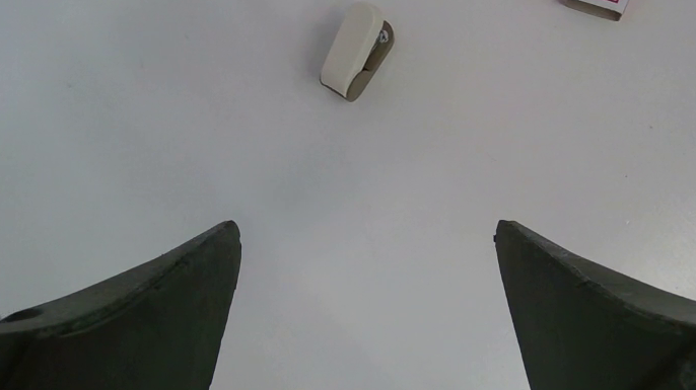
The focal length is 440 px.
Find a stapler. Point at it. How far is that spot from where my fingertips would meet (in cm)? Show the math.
Where the fingertips would meet: at (367, 231), depth ~ 14.9 cm
Stapler: at (362, 45), depth ~ 29.7 cm
Forward = object depth - fingertip depth = 29.7 - 14.9 = 14.8 cm
Right of the fingertips ~ -0.6 cm
Down from the fingertips ~ -11.0 cm
Total distance = sqrt(forward**2 + right**2 + down**2) = sqrt(14.8**2 + (-0.6)**2 + (-11.0)**2) = 18.4 cm
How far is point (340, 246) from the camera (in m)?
0.327
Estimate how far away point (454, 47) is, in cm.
32.4
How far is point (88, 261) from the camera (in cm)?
36.4
